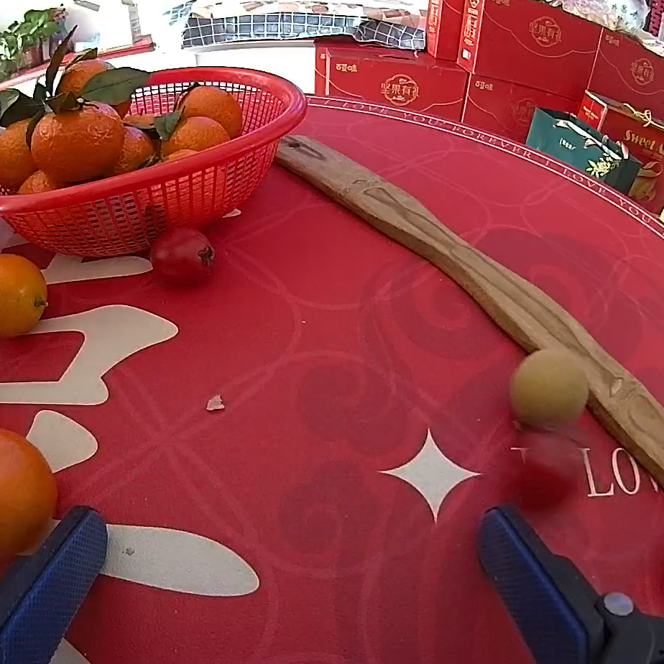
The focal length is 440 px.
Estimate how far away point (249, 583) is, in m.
0.105
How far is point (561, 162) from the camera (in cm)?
26.4
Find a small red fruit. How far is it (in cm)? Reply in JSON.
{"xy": [182, 256], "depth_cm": 15.7}
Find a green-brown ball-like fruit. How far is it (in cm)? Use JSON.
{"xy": [548, 389], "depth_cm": 11.4}
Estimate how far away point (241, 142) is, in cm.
14.1
